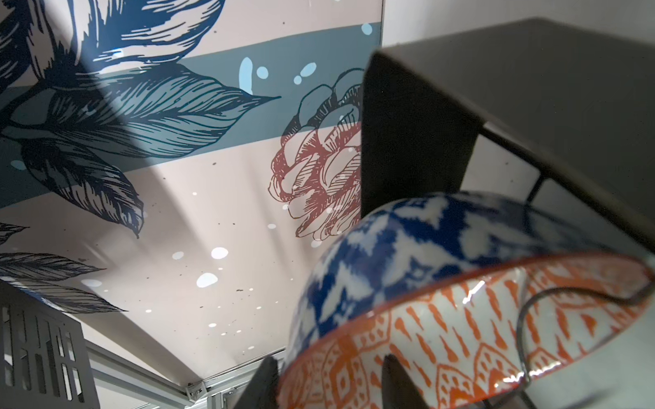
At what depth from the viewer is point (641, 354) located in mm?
88

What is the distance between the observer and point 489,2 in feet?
0.385

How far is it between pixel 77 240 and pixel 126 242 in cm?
4.5

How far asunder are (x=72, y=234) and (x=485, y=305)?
1.276 feet

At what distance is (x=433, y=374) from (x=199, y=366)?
2.020 ft

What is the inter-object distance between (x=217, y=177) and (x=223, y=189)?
1.8 centimetres

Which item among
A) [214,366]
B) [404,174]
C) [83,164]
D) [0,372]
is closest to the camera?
[404,174]

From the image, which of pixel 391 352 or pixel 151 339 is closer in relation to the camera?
pixel 391 352

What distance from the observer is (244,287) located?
459 millimetres

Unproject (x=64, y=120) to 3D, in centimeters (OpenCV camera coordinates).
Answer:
(-21.4, -6.4, 22.9)

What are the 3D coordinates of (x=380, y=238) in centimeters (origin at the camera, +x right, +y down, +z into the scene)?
(1.4, 0.8, 7.1)

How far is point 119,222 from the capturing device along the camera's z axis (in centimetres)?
30.8

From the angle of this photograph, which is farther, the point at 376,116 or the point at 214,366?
the point at 214,366

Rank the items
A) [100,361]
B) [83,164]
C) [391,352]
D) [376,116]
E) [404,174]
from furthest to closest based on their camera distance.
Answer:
[100,361] → [83,164] → [391,352] → [404,174] → [376,116]

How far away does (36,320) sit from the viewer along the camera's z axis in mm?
261

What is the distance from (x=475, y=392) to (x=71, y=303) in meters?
0.471

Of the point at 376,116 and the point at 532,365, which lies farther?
the point at 532,365

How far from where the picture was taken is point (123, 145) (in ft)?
0.837

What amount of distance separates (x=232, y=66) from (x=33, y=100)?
0.493ft

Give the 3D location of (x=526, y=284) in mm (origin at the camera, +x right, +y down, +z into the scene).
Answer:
(82, 31, 114)

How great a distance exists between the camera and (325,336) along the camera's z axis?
0.207ft

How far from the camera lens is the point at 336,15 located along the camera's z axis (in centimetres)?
23.3

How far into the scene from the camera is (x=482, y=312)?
0.132 metres
